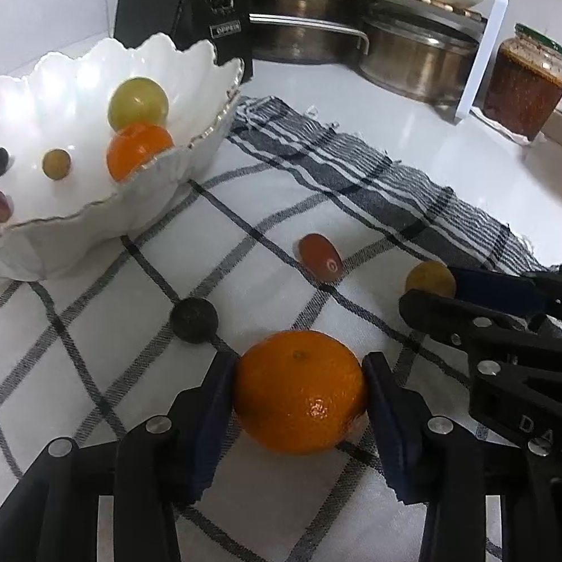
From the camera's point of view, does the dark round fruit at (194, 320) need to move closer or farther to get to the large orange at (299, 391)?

closer

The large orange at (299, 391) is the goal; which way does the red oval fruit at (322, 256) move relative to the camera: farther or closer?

closer

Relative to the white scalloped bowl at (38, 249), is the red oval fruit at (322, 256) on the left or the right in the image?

right

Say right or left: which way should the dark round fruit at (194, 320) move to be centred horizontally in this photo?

right

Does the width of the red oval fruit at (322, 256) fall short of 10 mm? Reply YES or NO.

NO

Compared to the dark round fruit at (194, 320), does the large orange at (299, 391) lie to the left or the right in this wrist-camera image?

right

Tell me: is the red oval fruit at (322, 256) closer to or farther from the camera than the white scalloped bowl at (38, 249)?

farther

